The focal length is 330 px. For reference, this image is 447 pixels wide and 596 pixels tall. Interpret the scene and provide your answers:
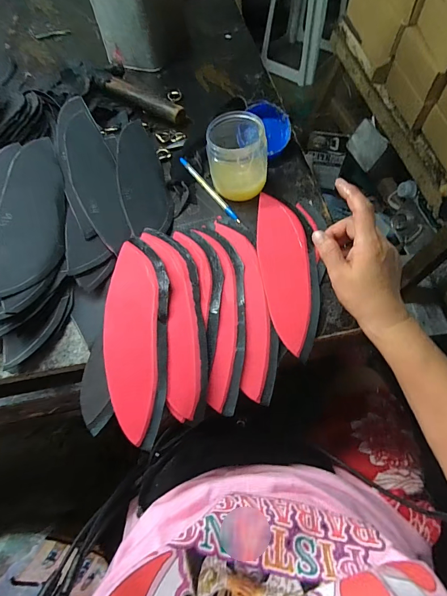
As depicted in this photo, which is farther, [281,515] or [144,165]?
[144,165]

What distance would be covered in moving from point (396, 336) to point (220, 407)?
18.5 centimetres

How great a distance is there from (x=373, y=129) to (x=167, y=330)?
1078 mm

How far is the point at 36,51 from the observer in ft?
2.14

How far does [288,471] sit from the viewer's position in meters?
0.36

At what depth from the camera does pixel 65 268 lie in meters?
0.36

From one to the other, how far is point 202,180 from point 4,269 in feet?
0.89

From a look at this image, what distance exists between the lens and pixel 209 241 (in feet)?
1.29

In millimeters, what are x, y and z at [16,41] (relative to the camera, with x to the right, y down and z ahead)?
(-428, -532, 674)

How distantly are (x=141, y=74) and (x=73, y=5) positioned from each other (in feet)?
1.01

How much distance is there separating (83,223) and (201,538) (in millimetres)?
345

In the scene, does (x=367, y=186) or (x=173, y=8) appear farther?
(x=367, y=186)

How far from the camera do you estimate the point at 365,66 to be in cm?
106.2

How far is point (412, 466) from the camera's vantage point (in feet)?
1.49

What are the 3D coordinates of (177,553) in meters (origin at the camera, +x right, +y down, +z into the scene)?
(-0.035, 0.190, 0.243)

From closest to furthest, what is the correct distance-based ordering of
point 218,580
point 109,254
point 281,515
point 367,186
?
point 218,580 < point 281,515 < point 109,254 < point 367,186

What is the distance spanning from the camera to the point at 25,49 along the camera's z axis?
25.96 inches

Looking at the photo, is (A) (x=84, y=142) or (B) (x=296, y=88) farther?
(B) (x=296, y=88)

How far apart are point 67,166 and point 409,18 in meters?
0.95

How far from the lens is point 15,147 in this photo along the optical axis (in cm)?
40.5

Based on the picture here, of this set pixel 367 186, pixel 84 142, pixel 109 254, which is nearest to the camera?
pixel 109 254

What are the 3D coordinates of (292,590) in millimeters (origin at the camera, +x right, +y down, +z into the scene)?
(55, 229, 255)

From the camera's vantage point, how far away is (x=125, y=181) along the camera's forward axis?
439 millimetres
